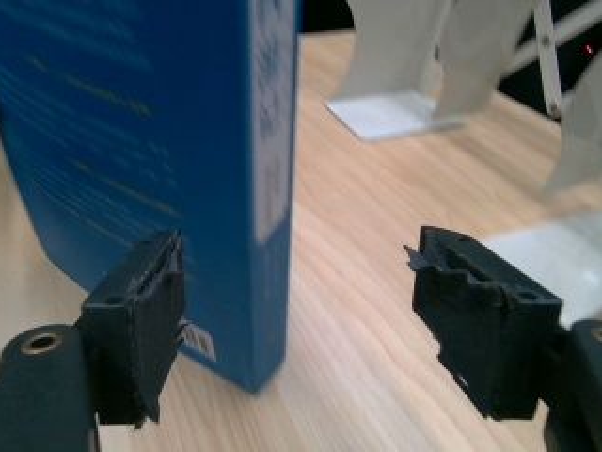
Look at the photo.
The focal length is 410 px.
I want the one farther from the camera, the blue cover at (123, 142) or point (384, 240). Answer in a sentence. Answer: Between the blue cover at (123, 142) and point (384, 240), the greater distance from the camera belongs to point (384, 240).
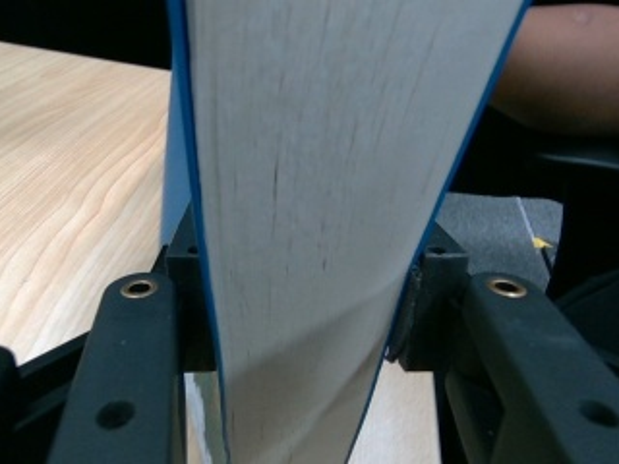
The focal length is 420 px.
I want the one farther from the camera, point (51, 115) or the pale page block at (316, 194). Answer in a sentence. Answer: Between point (51, 115) and the pale page block at (316, 194), the greater distance from the camera belongs to point (51, 115).
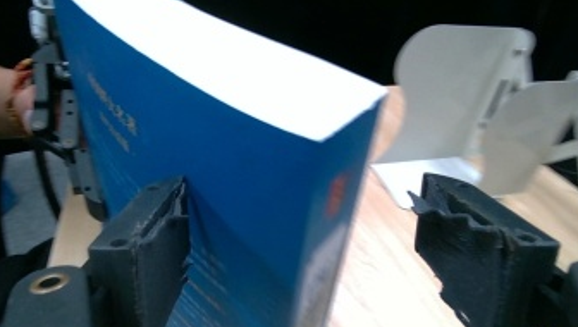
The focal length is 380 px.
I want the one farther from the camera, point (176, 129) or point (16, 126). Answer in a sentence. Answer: Between point (176, 129) and point (16, 126), the greater distance from the camera belongs to point (16, 126).
